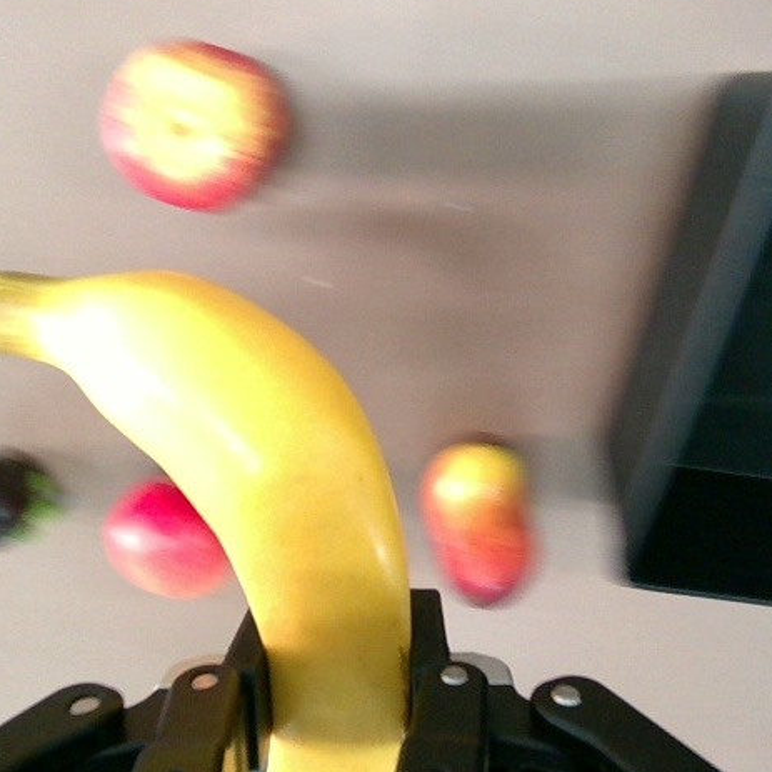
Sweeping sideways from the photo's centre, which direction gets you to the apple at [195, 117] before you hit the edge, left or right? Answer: left
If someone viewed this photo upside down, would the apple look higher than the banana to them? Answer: no
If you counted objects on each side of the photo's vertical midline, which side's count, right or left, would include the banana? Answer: left
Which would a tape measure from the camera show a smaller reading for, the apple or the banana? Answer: the banana
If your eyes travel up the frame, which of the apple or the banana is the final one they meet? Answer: the apple
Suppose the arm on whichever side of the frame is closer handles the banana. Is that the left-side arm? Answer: yes
